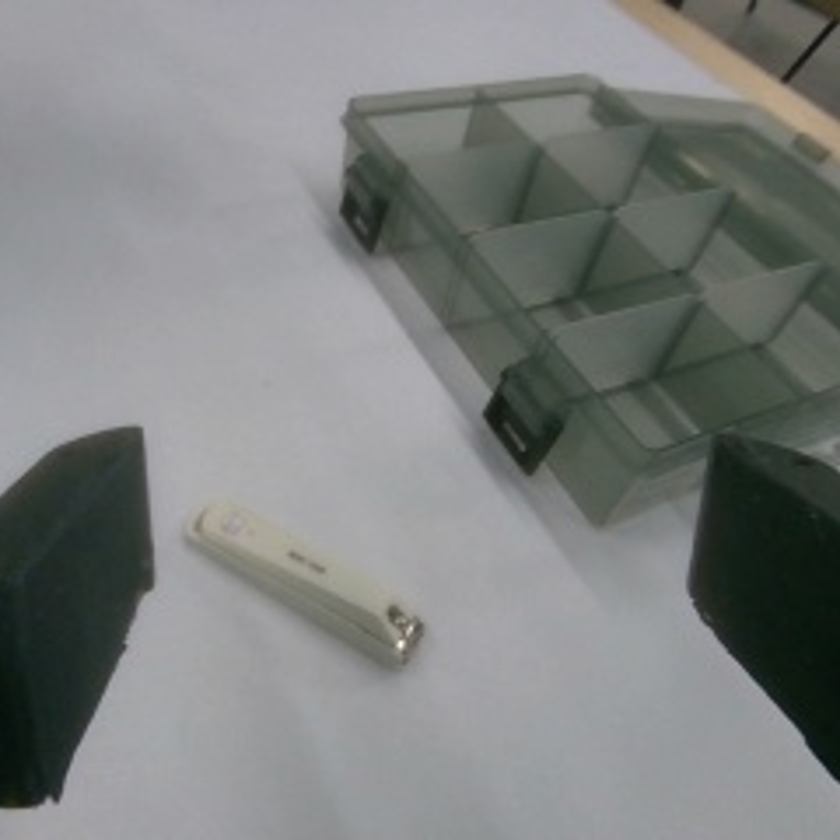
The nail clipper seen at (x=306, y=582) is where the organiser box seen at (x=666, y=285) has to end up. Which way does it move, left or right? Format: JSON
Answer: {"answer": "left"}
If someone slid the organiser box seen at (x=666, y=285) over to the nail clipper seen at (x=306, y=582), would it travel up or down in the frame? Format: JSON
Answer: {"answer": "down"}
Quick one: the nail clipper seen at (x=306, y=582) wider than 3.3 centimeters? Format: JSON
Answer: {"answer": false}
